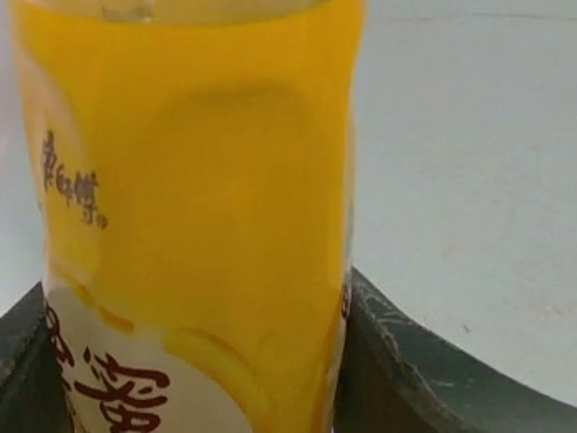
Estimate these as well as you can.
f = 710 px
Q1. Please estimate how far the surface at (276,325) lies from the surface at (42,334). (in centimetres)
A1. About 3.4 centimetres apart.

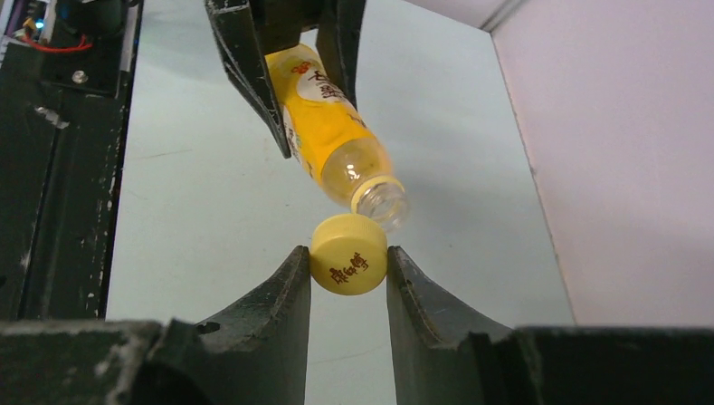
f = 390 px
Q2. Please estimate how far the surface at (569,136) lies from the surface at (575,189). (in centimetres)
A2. About 10.4 centimetres apart.

